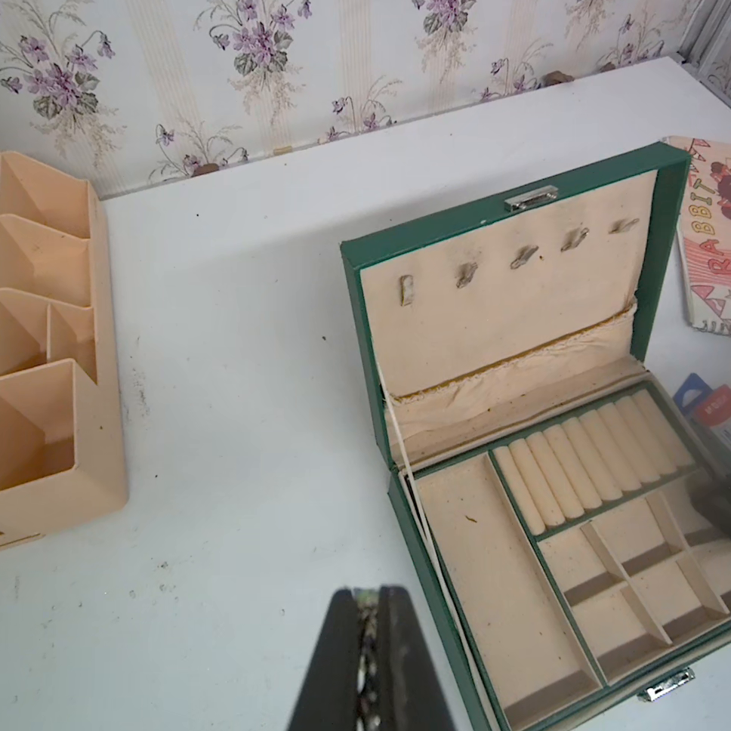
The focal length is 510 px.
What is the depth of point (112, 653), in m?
0.361
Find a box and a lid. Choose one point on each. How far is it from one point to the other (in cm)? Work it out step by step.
Box: pixel (585, 585), depth ≈ 34.7 cm
Lid: pixel (504, 293), depth ≈ 35.0 cm
Gap across the image ≈ 19.5 cm
Depth gap = 35.0 - 34.7 = 0.3 cm
Distance = √(gap across the image² + depth gap²) = √(19.5² + 0.3²) = 19.5 cm
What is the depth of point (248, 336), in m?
0.496
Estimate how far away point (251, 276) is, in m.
0.532
